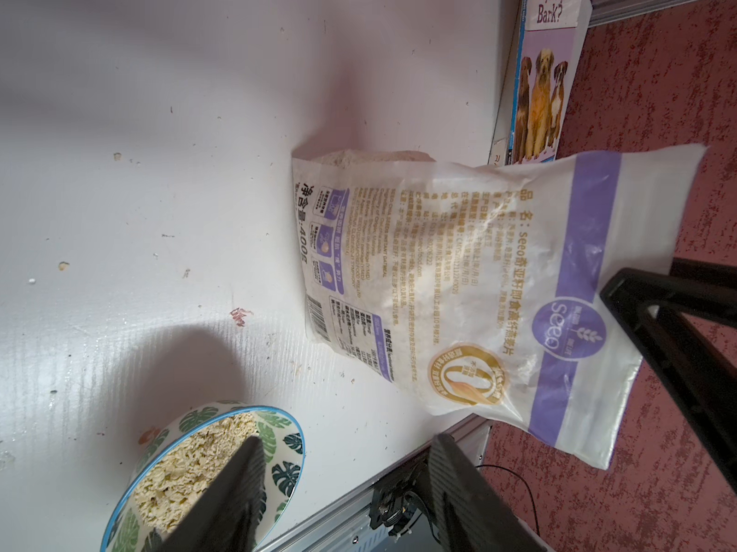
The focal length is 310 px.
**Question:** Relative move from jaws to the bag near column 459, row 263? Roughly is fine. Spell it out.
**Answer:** Fifty-six millimetres right, twenty-three millimetres up, seventy-eight millimetres forward.

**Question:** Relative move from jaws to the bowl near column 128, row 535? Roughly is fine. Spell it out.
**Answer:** One hundred twenty-five millimetres left, one hundred sixteen millimetres down, thirty-two millimetres forward.

